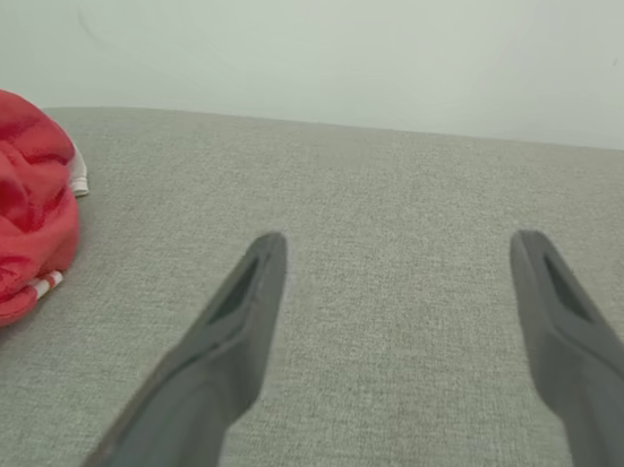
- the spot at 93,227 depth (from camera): 322 millimetres
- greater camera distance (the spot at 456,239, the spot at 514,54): the spot at 514,54
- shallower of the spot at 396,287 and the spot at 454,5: the spot at 396,287
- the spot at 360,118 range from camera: 608 millimetres
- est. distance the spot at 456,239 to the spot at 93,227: 201 millimetres
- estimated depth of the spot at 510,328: 239 millimetres
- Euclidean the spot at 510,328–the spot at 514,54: 398 millimetres
